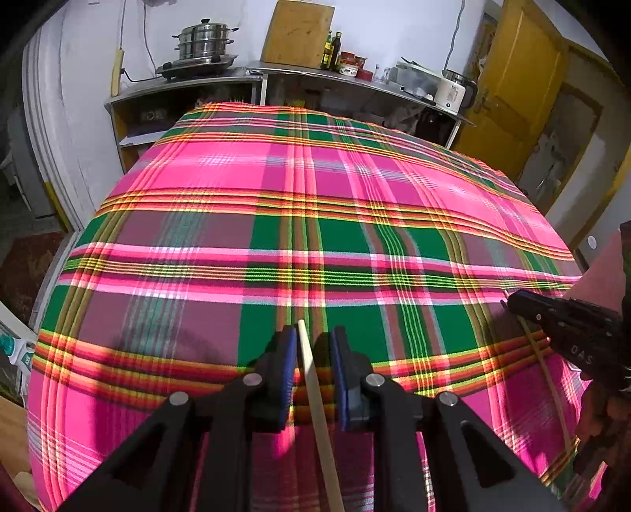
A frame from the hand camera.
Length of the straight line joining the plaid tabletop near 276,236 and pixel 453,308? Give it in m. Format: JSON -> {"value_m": 0.138}
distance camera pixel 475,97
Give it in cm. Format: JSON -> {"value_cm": 85.2}
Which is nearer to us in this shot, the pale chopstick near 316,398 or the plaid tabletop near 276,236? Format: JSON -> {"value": "pale chopstick"}
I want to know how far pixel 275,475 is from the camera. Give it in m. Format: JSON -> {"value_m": 0.080}
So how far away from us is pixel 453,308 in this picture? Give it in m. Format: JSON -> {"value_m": 0.155}
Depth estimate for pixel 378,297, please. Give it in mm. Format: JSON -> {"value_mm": 149}
